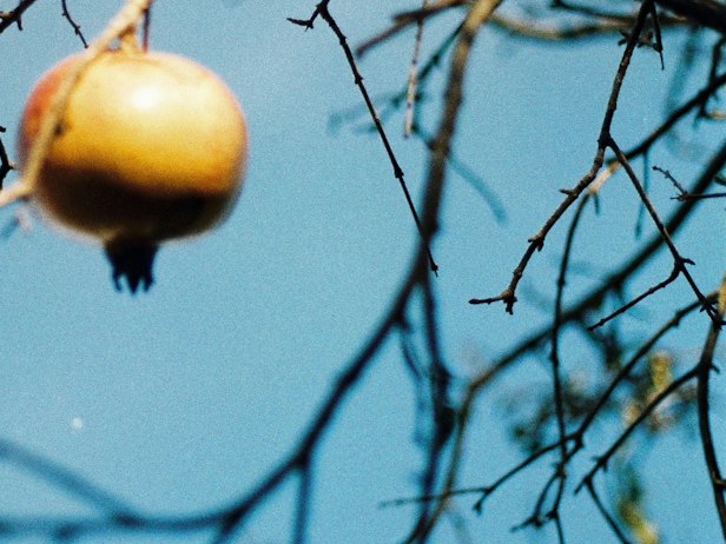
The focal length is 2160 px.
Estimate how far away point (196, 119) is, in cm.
79.0
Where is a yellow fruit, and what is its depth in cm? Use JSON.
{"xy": [137, 153], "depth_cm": 77.4}
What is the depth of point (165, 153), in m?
0.78
